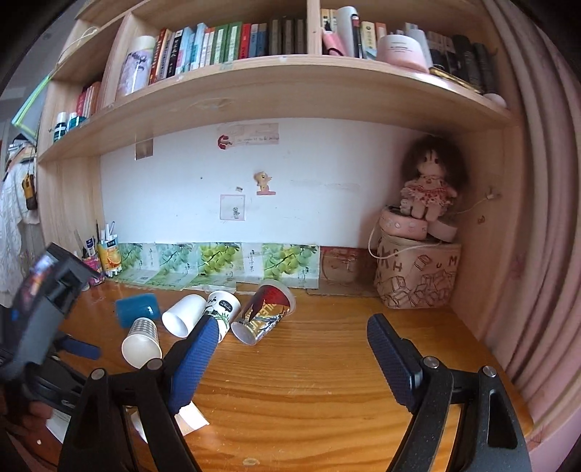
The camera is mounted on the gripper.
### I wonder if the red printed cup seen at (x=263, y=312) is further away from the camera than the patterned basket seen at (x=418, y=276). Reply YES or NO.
NO

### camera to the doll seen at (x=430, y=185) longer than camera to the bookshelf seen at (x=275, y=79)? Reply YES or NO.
YES

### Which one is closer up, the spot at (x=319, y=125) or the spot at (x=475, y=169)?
The spot at (x=475, y=169) is closest.

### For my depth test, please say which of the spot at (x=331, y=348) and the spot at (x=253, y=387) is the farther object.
The spot at (x=331, y=348) is the farther one.

